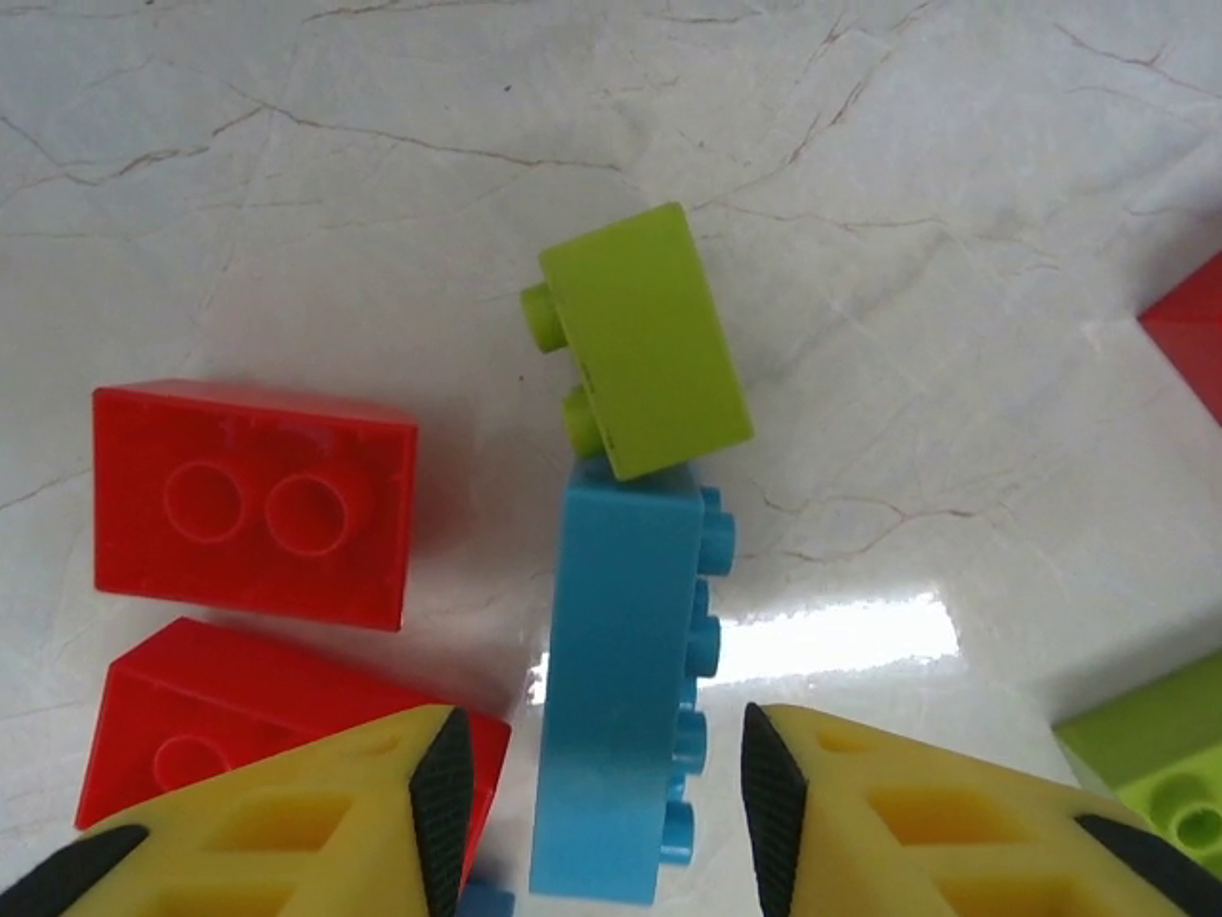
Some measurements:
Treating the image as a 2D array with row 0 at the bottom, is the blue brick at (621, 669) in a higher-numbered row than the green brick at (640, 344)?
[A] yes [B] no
B
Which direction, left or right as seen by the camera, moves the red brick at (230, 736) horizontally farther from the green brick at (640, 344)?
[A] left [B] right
A
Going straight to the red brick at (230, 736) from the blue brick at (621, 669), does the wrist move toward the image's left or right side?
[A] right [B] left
B
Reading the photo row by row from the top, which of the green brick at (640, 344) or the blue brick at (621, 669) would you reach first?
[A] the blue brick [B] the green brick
B
